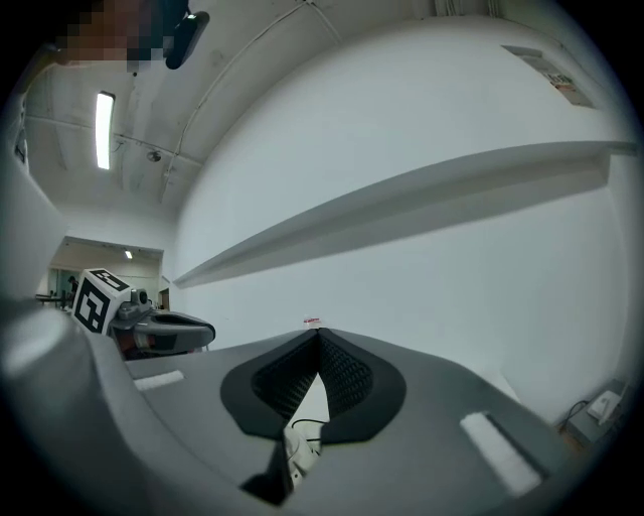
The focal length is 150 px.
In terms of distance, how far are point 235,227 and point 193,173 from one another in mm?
2211

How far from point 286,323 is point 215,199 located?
1.20 m

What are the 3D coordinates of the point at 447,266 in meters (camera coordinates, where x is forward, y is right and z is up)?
(0.432, 0.423, -0.037)

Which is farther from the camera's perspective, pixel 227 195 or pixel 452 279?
pixel 227 195

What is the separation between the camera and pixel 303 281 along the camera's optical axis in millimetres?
732

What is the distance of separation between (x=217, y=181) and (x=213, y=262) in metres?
0.76

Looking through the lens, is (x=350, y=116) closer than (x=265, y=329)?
Yes

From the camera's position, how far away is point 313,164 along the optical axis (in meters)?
0.59

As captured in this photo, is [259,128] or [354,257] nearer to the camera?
[354,257]

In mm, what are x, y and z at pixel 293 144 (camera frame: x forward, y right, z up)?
(677, -153, 574)

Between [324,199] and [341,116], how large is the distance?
43.0 centimetres

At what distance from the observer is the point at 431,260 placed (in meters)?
0.46

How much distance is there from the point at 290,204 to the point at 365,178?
1.068 ft

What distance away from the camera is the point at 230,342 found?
1.06m

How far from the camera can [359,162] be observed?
0.48 m

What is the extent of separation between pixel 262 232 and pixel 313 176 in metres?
0.36

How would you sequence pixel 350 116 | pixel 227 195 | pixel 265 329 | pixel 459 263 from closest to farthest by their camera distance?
pixel 459 263
pixel 350 116
pixel 265 329
pixel 227 195

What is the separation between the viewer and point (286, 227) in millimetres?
695

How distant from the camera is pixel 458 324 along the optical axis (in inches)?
15.15

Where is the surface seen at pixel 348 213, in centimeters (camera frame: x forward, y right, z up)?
(64.3, 11.2, 18.5)

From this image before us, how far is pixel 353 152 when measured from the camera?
49.3 centimetres

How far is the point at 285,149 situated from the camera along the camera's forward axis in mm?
704

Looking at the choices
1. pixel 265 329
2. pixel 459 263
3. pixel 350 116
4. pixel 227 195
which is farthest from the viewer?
pixel 227 195
